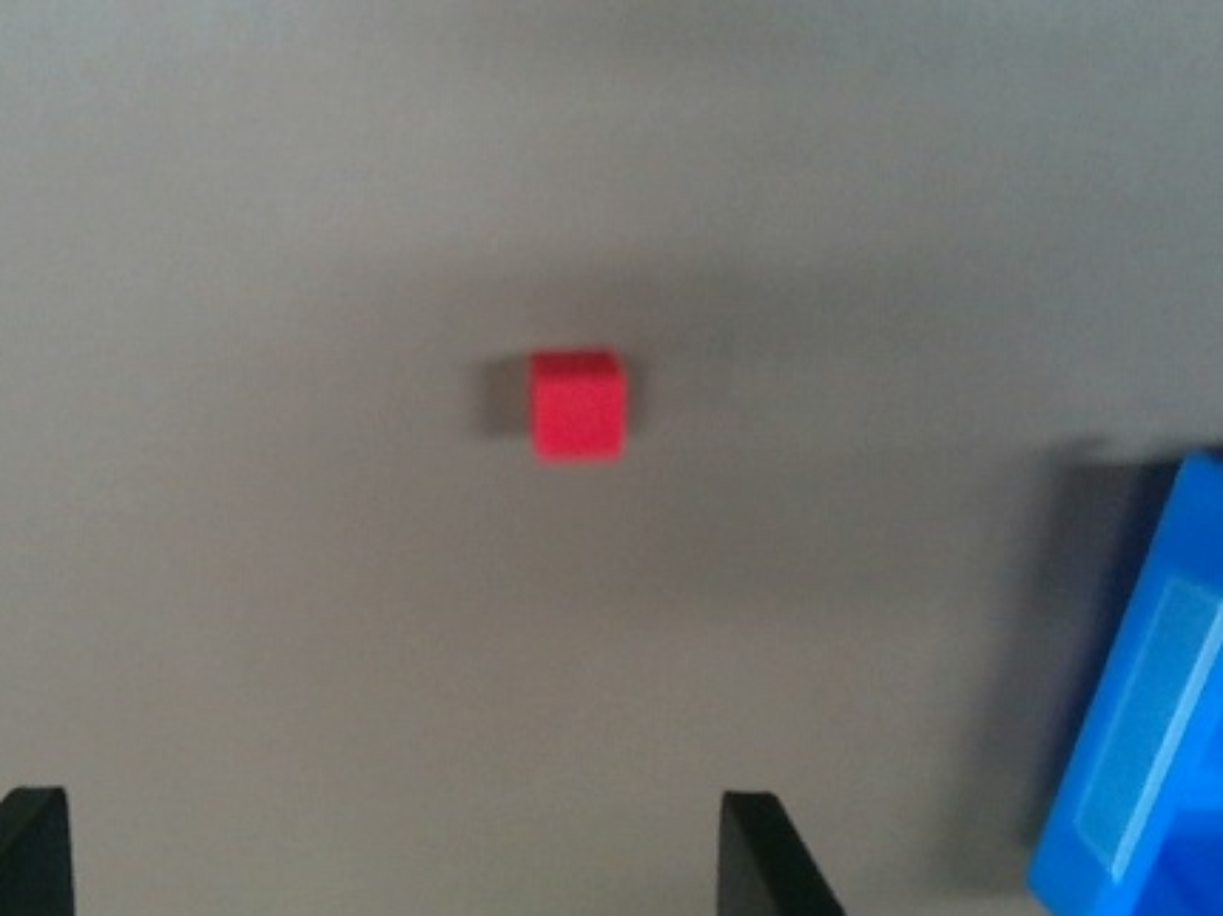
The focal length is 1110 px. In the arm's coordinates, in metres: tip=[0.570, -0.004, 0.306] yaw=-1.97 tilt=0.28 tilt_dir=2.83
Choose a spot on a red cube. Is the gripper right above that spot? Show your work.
Red cube: at (575, 388)
Going straight down, the gripper lands at: (420, 330)
Offset right in the picture ≈ 0.060 m
Offset up in the picture ≈ -0.016 m
Picture right, in the arm's axes = (cos(yaw), sin(yaw)) = (cos(-1.97), sin(-1.97)) = (-0.389, -0.921)
Picture up, in the arm's axes = (-sin(yaw), cos(yaw)) = (0.921, -0.389)
Move = offset right * picture right + offset up * picture up = 0.060 * (-0.389, -0.921) + (-0.016) * (0.921, -0.389) = (-0.038, -0.049) m
New position = tip + move = (0.570, -0.004) + (-0.038, -0.049) = (0.532, -0.053) m
Length of the move = sqrt((-0.038)^2 + (-0.049)^2) = 0.062 m
Lined up (within 0.02 m)? 0.062 >= 0.02, so no
